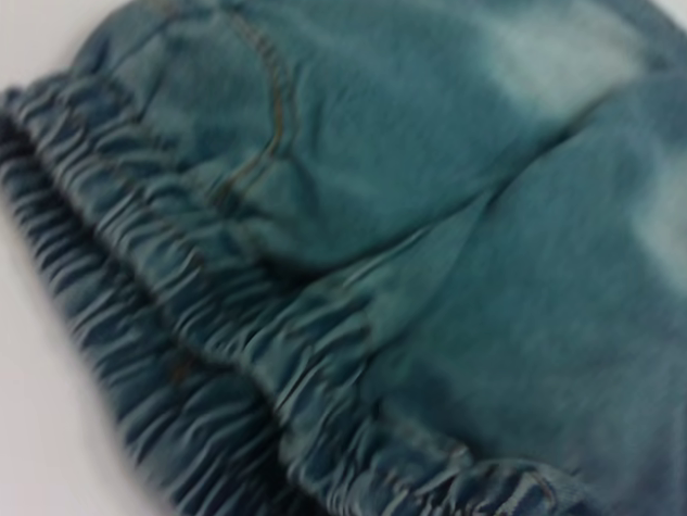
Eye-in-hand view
From the camera's point of view, how much farther is the surface at (378, 138) than the surface at (40, 99)? Answer: 7.1 centimetres
Which is nearer to the camera, would you say: the surface at (317, 359) or the surface at (495, 59)? Answer: The surface at (317, 359)
For this photo, is the surface at (287, 419) or the surface at (401, 150) closer to the camera? Answer: The surface at (287, 419)
The surface at (73, 61) — depth? Answer: 22.9 centimetres
Report the point-to-point distance between the surface at (40, 99) and the surface at (317, 359). Answer: 11.7 centimetres
